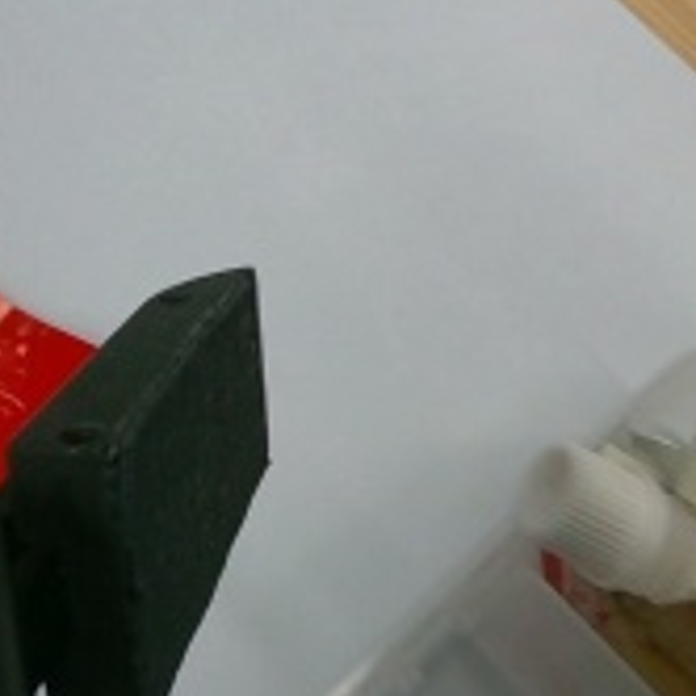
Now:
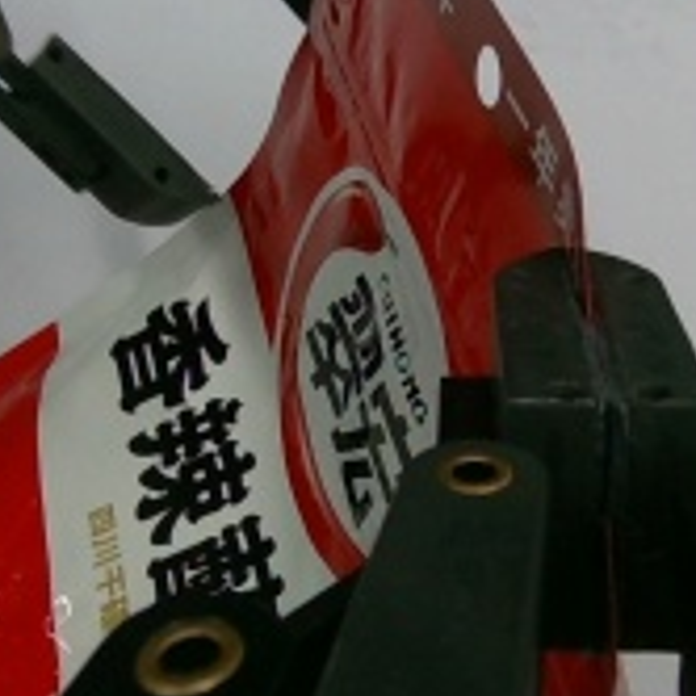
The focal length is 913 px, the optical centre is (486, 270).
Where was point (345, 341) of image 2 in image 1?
out of view
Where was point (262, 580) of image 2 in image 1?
out of view
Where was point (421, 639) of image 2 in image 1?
on the gripper
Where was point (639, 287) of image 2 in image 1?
on the gripper
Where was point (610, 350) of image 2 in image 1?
on the gripper
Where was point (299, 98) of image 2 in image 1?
out of view
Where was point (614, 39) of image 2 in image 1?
out of view
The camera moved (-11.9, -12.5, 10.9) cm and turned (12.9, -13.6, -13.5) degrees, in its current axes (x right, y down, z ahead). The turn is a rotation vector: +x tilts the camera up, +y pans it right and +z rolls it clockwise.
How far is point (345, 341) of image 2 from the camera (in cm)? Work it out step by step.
In image 1: out of view, so can't triangulate
Depth ≈ 16.5 cm
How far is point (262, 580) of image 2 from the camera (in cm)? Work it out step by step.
In image 1: out of view, so can't triangulate
Depth ≈ 17.4 cm
